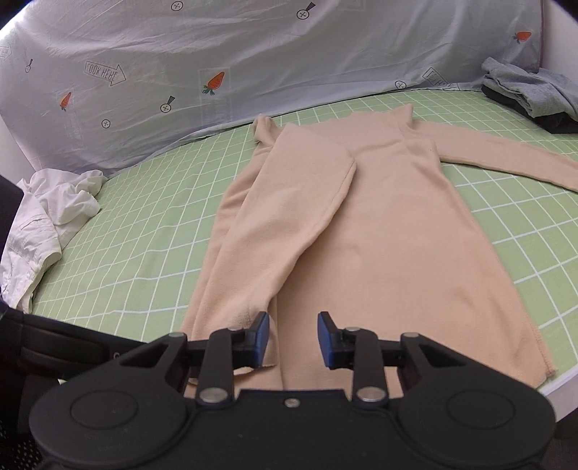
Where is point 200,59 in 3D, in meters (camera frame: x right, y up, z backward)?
(-0.220, 0.445, -0.484)

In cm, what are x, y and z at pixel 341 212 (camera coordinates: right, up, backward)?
(4.9, 4.0, -27.5)

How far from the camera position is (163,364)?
0.215ft

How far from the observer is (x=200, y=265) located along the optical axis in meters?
0.281

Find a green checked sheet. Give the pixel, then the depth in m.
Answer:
(144,260), 0.310 m

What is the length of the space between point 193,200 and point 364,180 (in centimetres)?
25.3

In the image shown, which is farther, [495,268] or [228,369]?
[495,268]

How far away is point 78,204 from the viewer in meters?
0.448

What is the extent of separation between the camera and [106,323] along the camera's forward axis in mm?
250

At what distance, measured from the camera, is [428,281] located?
0.196 meters

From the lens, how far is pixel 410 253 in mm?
219

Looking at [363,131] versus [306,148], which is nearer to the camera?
[306,148]

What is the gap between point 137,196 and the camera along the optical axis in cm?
47.4

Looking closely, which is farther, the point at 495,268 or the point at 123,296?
the point at 123,296

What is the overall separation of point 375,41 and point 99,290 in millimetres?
743

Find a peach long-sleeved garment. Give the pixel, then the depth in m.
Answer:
(390, 231), 0.241 m

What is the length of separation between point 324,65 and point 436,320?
24.14 inches

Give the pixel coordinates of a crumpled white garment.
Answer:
(47, 224)

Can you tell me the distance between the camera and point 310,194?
29.6cm

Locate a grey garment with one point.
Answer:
(531, 90)

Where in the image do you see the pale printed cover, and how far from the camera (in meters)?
[253,54], 0.499 meters

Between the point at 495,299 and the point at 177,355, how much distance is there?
8.57 inches
